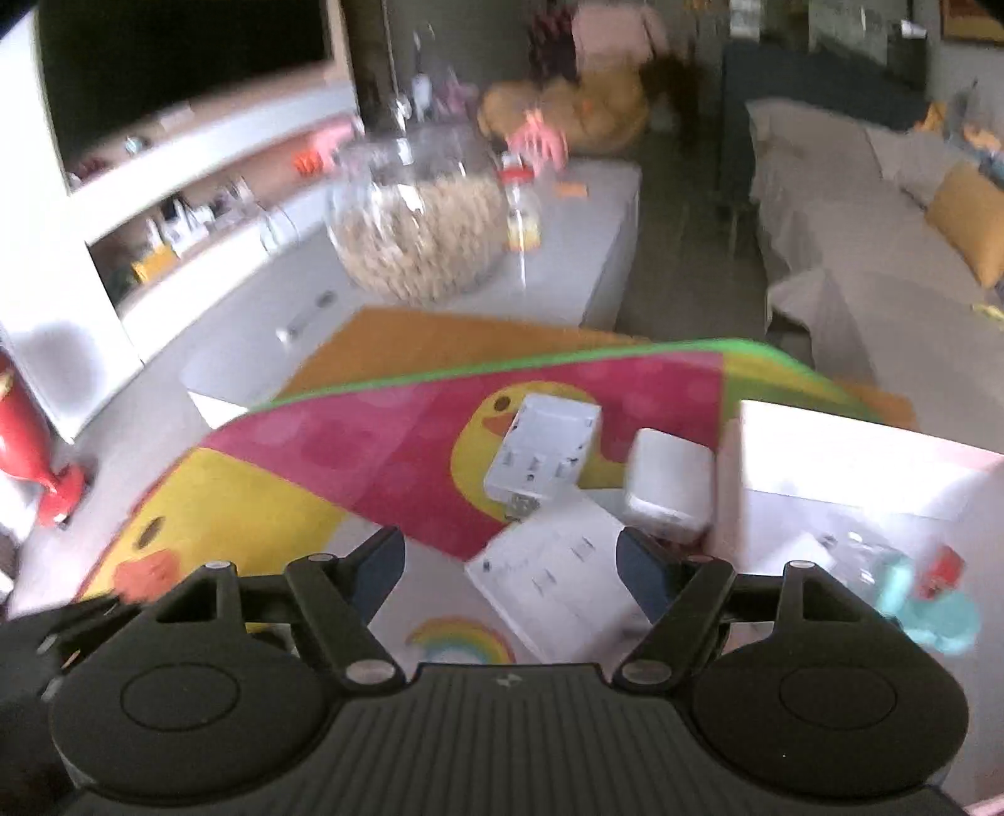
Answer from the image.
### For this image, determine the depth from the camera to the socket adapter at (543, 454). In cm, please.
About 25.8 centimeters from the camera.

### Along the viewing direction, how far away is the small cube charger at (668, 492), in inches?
Close to 8.7 inches.

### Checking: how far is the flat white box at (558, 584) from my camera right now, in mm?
It's about 190 millimeters away.

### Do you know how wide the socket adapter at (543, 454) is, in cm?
That'd be about 4.8 centimeters.

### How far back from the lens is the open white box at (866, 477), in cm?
It's roughly 19.9 centimeters from the lens.

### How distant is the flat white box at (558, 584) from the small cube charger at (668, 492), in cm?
Somewhere around 7.3 centimeters.

